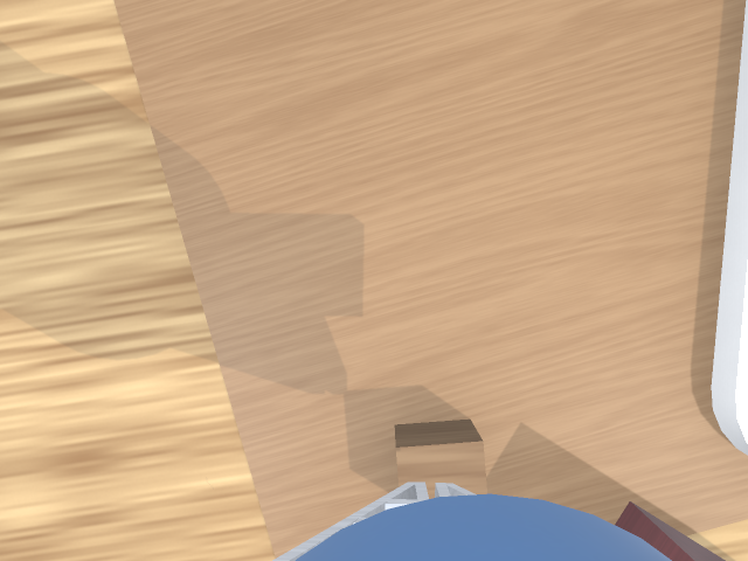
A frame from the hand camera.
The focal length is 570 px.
please estimate depth for the cube at [441, 455]
A) 0.47 m
B) 0.15 m
C) 0.08 m
D) 0.26 m
Answer: B
Along the gripper's pointing direction, how far is the fingertip plane from point [552, 304], in m?
Answer: 0.04 m
Required end-effector translation to point [212, 8]?
A) 0.06 m to the left; 0.13 m down; 0.04 m forward
B) 0.06 m to the left; 0.13 m up; 0.04 m forward
C) 0.06 m to the right; 0.13 m down; 0.04 m forward
D) 0.06 m to the right; 0.13 m up; 0.04 m forward
Answer: B
What is the full left/right, up/down, forward/back move of the jaws toward point [395, 418], in m?
Answer: 0.01 m to the left; 0.01 m up; 0.04 m forward
In its own camera frame, must the tool tip rise or drop to point straight at point [552, 304]?
A) up
B) down
Answer: A
